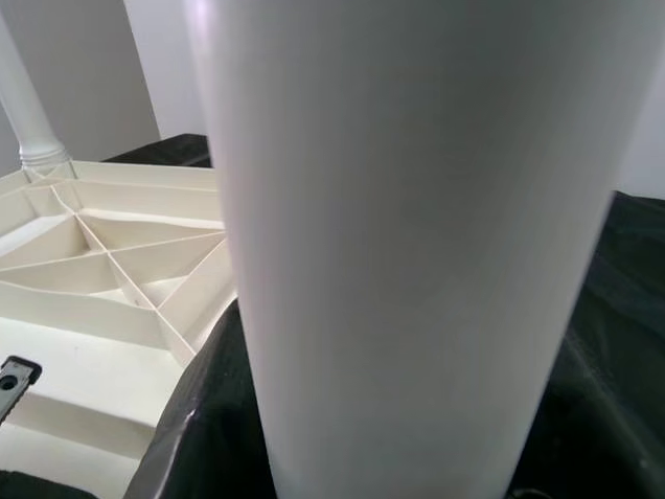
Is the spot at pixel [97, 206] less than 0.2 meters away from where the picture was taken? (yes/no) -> no
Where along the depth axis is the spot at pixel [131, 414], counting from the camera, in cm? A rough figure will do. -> 21 centimeters
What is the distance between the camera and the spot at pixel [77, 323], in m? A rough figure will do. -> 0.27 meters
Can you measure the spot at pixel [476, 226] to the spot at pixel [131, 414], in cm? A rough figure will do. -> 22 centimeters
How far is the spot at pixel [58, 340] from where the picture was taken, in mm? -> 258 millimeters
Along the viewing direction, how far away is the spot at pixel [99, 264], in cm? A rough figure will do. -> 31 centimeters
